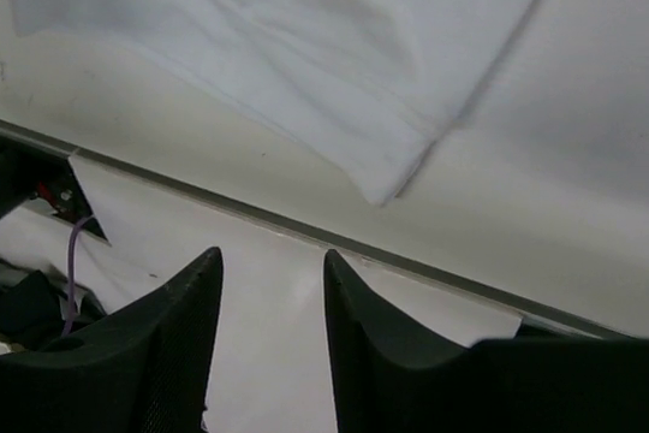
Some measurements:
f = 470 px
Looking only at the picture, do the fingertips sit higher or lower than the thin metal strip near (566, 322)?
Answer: higher
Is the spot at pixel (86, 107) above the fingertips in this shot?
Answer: yes
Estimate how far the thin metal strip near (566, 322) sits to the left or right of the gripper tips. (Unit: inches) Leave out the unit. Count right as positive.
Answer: 6.8
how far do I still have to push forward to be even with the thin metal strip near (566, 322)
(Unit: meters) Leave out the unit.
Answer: 0.043
